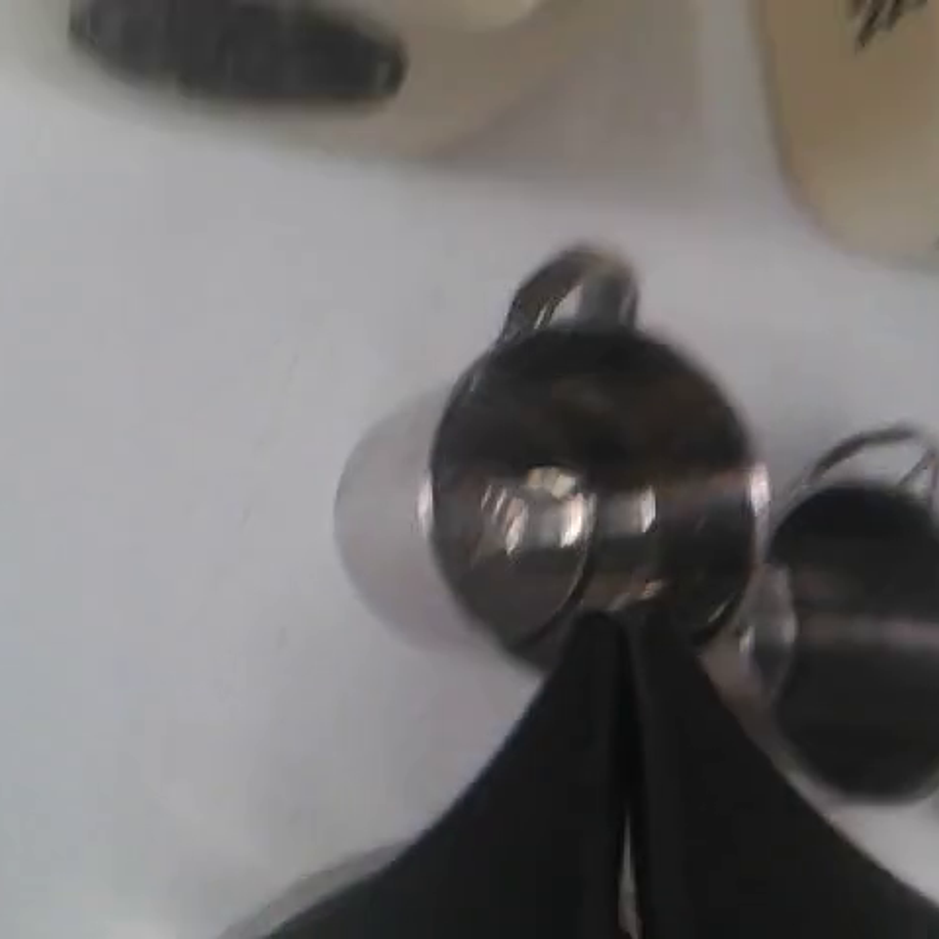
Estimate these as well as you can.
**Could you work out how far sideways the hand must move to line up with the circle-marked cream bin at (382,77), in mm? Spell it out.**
Left fifty-six millimetres

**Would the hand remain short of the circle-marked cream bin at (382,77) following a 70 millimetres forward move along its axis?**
Yes

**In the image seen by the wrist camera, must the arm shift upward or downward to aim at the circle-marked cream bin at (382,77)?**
Up

